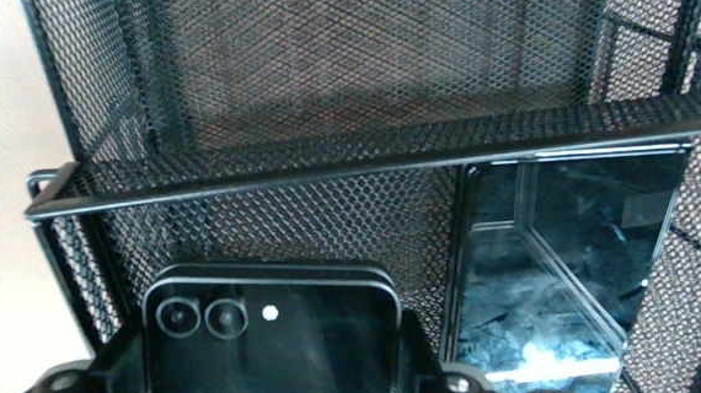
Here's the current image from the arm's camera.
If the robot picked up the black flip phone at x=272, y=362, it would carry it to the long black phone at x=552, y=276 by moving it to the right in the frame.
Sliding the long black phone at x=552, y=276 over to the black flip phone at x=272, y=362 would move it in the image in this vertical direction: down.
